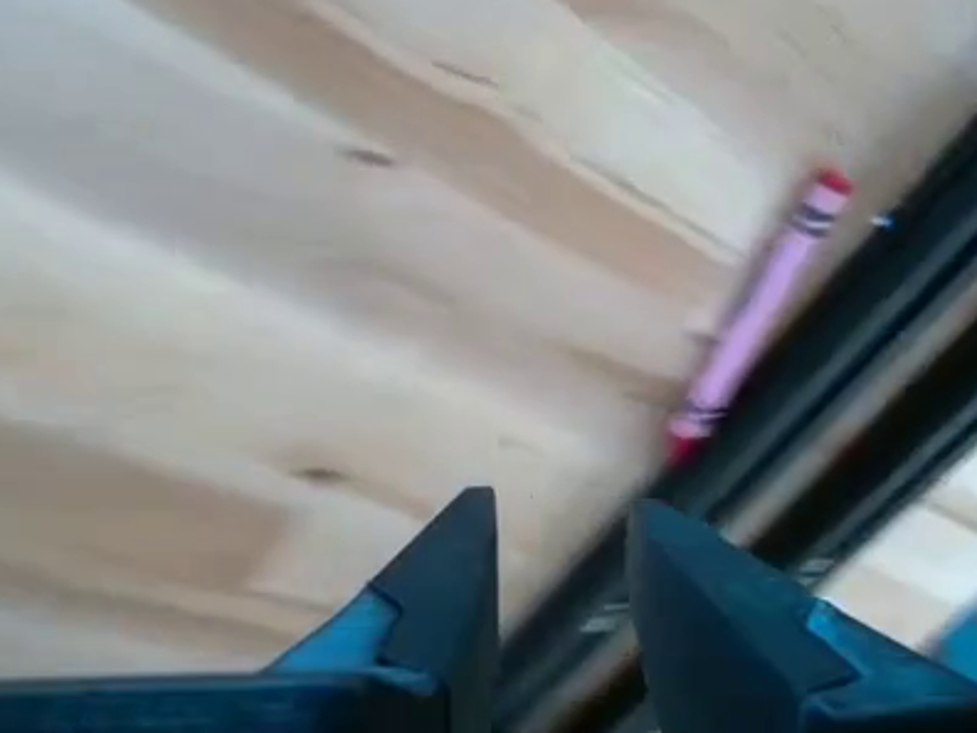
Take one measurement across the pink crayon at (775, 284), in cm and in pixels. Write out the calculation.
Physical size ~ 9.1 cm
Opposite edges: (671, 459), (841, 175)
Size in the image = sqrt((841 - 671)**2 + (459 - 175)**2) = 331 px
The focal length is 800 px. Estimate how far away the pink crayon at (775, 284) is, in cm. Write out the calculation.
Distance from the camera = focal length * physical size / size in the image = 800 * 9.1 / 331 = 22.0 cm
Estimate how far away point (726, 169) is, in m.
0.19
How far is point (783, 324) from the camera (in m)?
0.22
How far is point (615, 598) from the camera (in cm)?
25.1
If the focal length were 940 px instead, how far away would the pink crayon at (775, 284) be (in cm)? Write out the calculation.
Distance from the camera = focal length * physical size / size in the image = 940 * 9.1 / 331 = 25.8 cm
